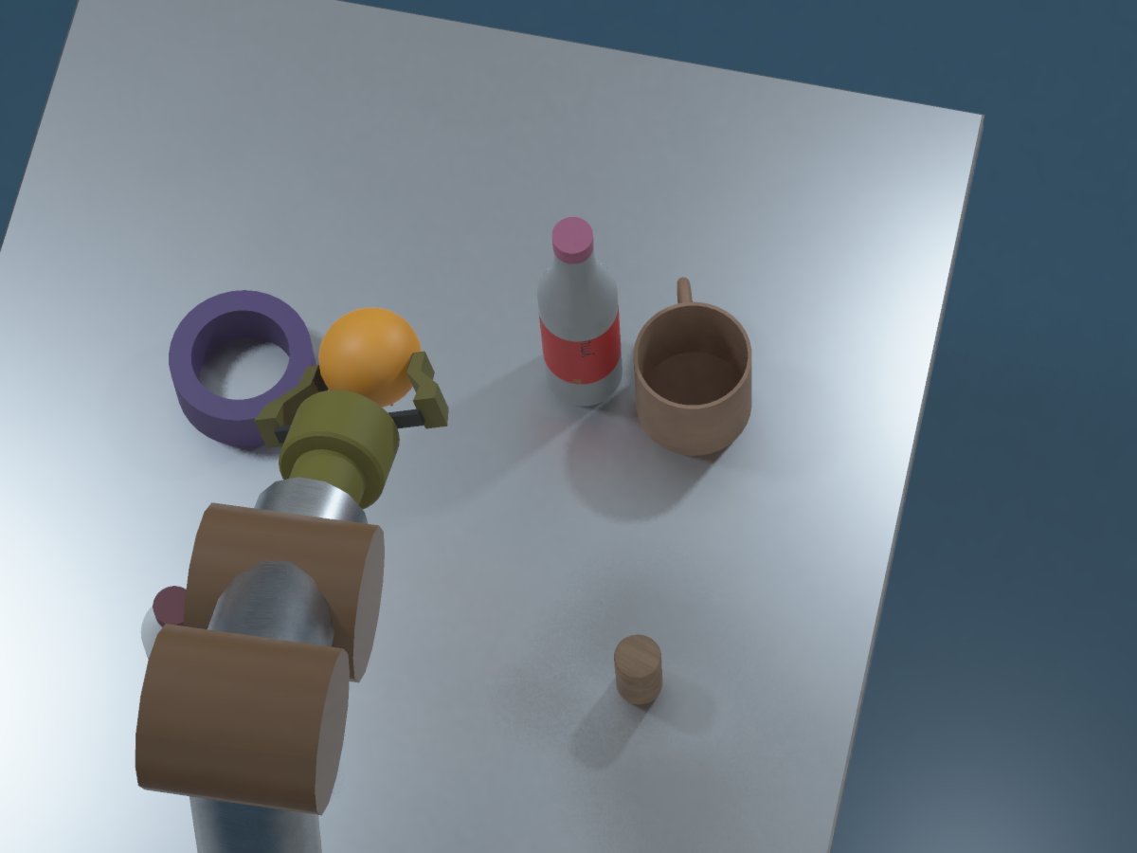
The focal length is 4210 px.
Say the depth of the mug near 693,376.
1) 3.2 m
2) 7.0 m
1) 3.2 m
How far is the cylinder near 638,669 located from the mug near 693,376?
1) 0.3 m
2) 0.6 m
1) 0.3 m
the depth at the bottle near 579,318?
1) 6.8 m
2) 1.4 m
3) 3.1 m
3) 3.1 m
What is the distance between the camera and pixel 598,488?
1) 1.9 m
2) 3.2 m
2) 3.2 m
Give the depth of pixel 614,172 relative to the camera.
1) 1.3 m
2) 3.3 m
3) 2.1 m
2) 3.3 m
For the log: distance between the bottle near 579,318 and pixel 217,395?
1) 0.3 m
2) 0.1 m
1) 0.3 m
